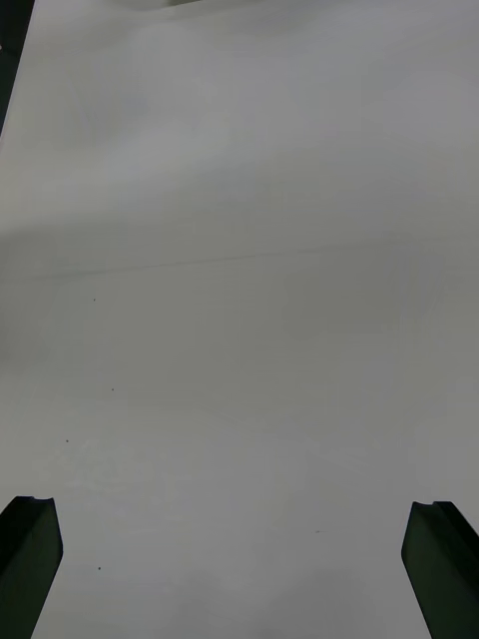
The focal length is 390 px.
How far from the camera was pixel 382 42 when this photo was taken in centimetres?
53.6

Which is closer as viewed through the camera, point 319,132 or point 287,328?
point 287,328

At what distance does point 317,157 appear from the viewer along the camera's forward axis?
481 millimetres

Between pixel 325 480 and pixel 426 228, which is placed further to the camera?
pixel 426 228

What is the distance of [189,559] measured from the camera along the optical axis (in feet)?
1.12

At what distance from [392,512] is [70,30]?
836 mm

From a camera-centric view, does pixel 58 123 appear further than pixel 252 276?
Yes

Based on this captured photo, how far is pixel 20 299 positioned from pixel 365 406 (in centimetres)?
40.9

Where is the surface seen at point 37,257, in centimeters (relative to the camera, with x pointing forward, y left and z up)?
(48.9, 24.6, 8.0)

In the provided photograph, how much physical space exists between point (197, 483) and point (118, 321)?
0.19 m

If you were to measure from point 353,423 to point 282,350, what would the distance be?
0.316 feet

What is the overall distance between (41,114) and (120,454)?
520 millimetres

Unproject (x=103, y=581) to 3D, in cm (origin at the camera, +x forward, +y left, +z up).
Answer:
(34.6, 11.7, -23.3)

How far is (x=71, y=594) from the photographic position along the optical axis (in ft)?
1.14

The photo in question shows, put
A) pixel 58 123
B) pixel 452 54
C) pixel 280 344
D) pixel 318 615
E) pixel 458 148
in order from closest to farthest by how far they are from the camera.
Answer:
pixel 318 615
pixel 280 344
pixel 458 148
pixel 452 54
pixel 58 123

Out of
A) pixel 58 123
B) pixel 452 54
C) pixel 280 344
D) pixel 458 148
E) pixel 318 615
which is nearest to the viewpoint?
pixel 318 615

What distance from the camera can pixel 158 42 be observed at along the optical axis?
0.61 metres

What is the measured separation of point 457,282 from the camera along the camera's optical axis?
0.40 metres

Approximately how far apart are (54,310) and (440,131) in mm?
508

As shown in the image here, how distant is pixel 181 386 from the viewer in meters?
0.40

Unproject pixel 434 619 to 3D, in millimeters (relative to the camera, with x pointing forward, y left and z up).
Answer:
(94, -48, -72)

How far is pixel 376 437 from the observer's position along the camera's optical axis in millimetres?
357

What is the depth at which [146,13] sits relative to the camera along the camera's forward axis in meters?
0.64
